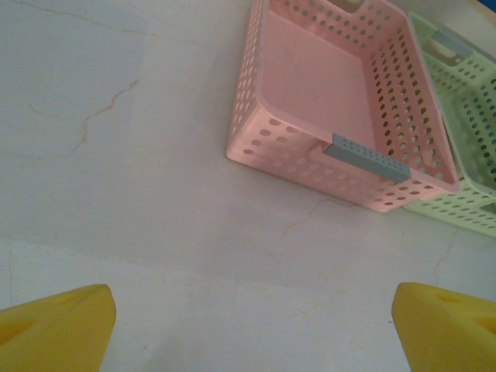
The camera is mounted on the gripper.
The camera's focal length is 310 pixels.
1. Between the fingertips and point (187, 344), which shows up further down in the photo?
Point (187, 344).
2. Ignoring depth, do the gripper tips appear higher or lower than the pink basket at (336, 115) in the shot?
Lower.
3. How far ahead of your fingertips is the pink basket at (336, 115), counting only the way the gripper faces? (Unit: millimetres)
308 mm.
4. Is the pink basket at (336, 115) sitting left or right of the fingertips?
Right.
